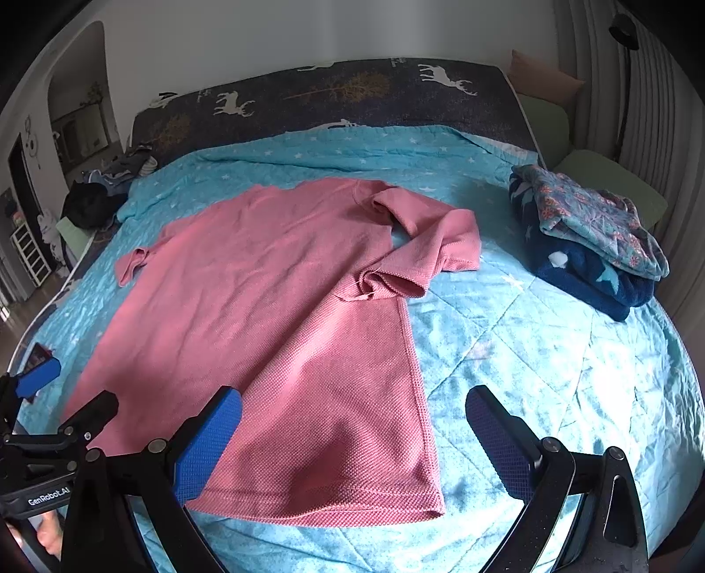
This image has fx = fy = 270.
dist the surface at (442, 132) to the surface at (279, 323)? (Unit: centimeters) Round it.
approx 91 cm
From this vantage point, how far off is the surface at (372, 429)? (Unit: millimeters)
159 mm, roughly.
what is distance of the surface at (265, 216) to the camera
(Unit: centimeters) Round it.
Roughly 40 cm from the viewpoint.
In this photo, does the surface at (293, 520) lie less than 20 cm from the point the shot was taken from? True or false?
True.
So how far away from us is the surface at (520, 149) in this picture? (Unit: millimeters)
I'd say 716 mm.
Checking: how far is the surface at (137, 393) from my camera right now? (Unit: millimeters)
I'd say 177 mm.
